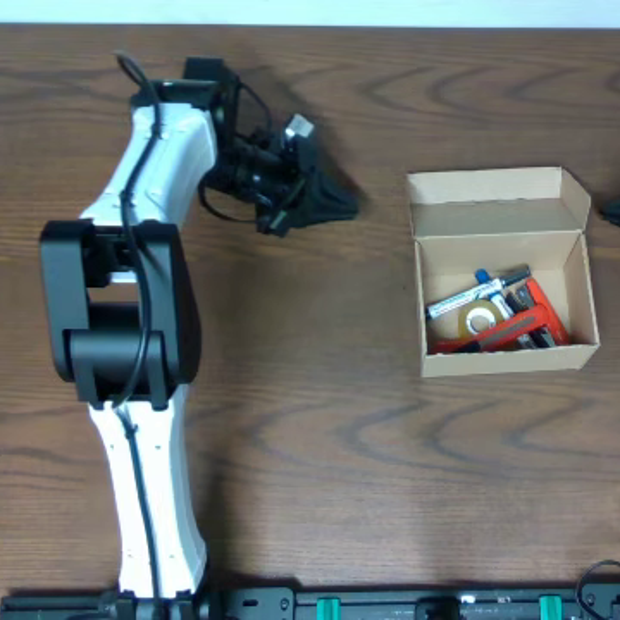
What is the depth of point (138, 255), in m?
0.547
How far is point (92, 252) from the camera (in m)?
0.577
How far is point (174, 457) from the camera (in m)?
0.651
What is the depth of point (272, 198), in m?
0.829
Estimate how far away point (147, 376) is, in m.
0.575
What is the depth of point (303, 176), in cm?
80.5
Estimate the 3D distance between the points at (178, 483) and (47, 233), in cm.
23.6
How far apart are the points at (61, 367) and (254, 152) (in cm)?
33.0
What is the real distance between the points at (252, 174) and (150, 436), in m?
0.314
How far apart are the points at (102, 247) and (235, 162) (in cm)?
25.0
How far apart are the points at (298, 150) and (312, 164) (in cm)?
4.5
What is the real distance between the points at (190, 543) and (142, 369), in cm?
19.9
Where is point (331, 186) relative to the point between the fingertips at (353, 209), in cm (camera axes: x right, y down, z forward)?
-2.3, -2.3, -2.0
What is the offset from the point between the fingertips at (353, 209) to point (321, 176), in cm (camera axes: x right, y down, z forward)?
-3.4, -3.3, -2.8
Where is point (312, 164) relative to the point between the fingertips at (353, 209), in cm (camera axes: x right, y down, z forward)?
-4.2, -4.4, -3.9
